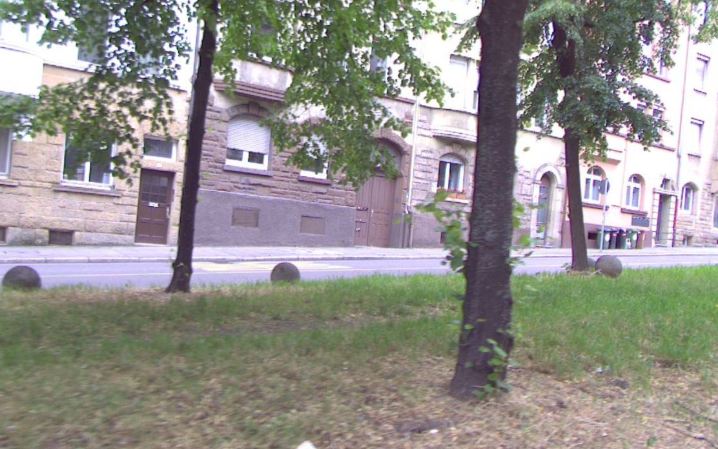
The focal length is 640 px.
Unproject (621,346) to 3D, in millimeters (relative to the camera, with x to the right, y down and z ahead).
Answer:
(2301, 1042, 6030)

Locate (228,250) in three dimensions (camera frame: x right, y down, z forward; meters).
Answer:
(-3.54, 0.67, 16.90)

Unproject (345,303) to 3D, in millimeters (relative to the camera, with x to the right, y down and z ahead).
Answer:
(-180, 903, 7639)

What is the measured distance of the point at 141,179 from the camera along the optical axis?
706 inches

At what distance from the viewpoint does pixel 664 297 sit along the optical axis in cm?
875

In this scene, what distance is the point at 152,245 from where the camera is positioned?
16630 mm

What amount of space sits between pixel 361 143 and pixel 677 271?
779 cm

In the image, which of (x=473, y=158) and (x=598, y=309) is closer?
(x=473, y=158)

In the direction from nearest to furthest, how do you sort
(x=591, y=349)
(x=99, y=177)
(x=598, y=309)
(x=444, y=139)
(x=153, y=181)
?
(x=591, y=349) → (x=598, y=309) → (x=99, y=177) → (x=153, y=181) → (x=444, y=139)

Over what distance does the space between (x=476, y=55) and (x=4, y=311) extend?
4.58 meters

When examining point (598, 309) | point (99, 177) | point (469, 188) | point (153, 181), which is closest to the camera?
point (469, 188)

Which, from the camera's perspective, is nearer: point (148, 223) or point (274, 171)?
point (148, 223)

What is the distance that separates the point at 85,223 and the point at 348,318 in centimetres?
1270

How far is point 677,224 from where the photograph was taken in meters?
35.7

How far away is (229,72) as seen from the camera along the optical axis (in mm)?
8713

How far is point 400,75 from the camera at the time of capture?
8.65m

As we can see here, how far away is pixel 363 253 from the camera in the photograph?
63.1ft

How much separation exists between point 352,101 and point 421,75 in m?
1.73

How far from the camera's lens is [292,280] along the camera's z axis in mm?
9550

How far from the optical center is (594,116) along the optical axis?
1204cm

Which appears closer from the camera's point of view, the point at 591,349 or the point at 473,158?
the point at 473,158

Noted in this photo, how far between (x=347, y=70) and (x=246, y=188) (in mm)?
13129

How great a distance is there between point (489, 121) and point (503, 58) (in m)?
0.44
